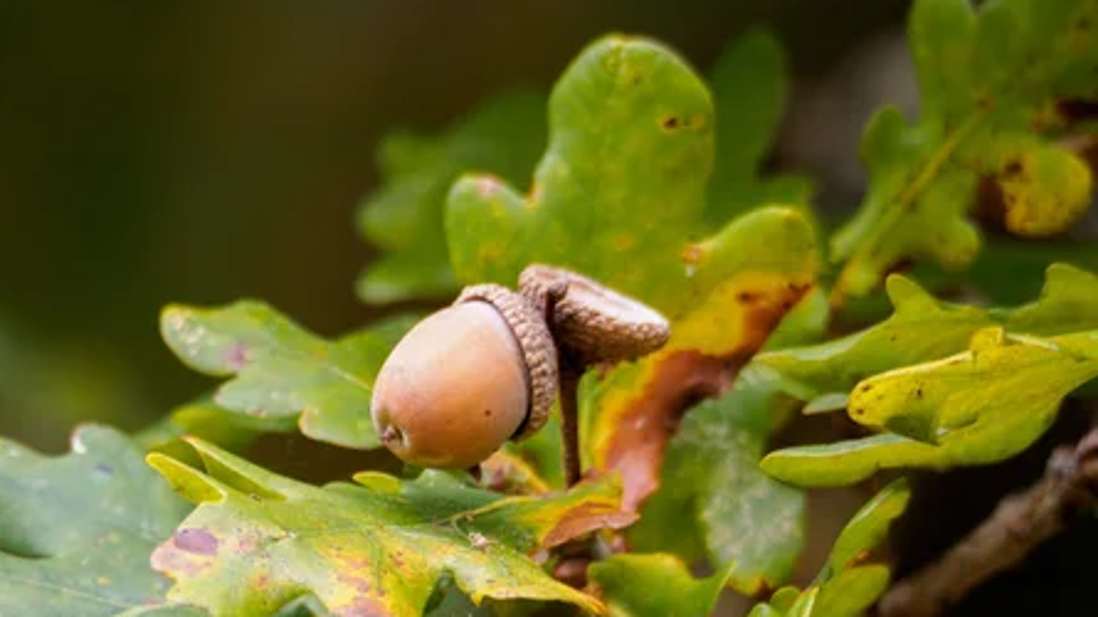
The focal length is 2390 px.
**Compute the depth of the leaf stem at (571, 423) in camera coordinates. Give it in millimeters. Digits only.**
290

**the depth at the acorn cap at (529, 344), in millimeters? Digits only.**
274

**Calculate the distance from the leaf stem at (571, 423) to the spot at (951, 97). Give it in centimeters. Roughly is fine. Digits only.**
9

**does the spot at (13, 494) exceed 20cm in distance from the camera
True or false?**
true

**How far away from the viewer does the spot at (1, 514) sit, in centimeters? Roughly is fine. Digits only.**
31

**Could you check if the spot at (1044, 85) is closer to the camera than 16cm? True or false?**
false

